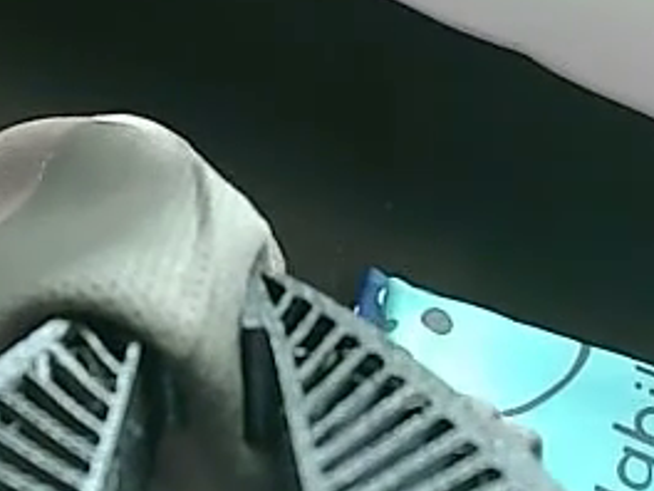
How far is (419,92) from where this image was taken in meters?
0.501

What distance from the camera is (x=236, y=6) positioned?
1.611ft

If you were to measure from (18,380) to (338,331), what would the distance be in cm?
3.3

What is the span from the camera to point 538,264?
0.481 m

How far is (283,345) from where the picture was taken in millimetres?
118

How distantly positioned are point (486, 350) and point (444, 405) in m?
0.311

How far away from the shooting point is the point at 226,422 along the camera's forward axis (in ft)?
0.412

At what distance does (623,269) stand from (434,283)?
0.291 feet

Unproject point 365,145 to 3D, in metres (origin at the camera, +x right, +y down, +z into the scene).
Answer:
(0.017, -0.043, 0.480)

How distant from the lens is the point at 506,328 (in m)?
0.419

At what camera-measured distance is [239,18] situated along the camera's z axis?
0.489 metres

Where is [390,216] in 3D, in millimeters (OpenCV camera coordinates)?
(26, -12, 468)

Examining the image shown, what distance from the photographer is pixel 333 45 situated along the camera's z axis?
0.499 m

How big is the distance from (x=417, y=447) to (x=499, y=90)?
429 mm

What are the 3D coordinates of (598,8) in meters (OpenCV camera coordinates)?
(0.120, -0.105, 0.497)

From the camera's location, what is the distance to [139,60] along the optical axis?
46.3 centimetres
